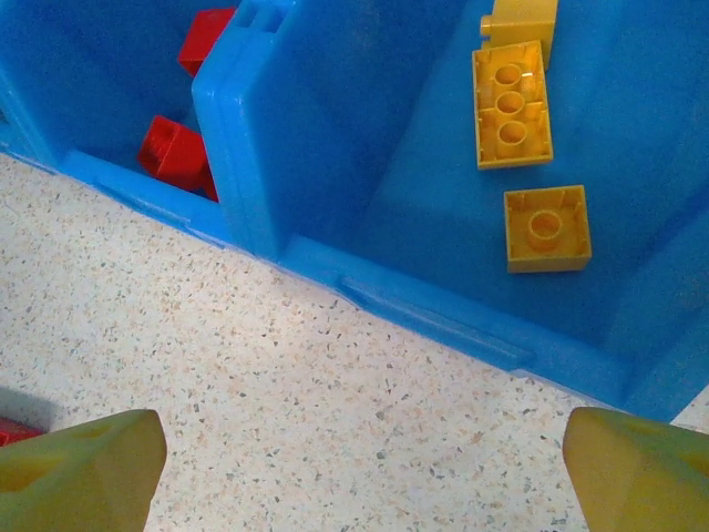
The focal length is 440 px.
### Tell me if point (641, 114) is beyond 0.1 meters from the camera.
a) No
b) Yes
b) Yes

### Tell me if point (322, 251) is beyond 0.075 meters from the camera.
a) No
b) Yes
b) Yes

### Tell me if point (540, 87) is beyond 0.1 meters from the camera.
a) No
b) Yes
b) Yes

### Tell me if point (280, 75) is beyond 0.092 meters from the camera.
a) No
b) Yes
b) Yes

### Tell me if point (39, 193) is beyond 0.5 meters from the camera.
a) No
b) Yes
a) No

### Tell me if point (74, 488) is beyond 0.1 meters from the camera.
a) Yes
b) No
b) No

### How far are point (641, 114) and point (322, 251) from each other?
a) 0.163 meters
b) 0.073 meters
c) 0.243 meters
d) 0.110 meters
a) 0.163 meters

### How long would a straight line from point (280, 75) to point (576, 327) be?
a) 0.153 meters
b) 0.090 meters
a) 0.153 meters

